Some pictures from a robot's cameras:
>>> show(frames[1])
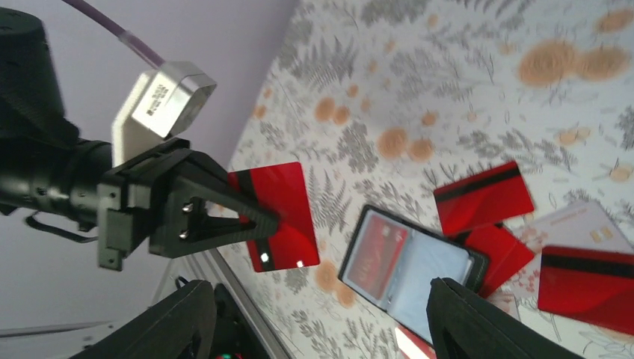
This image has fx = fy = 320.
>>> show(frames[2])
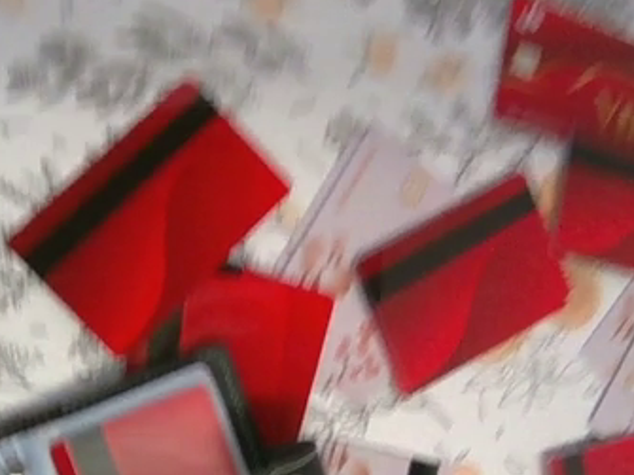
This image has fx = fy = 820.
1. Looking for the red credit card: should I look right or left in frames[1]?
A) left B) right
B) right
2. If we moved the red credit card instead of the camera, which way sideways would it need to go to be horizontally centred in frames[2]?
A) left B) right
B) right
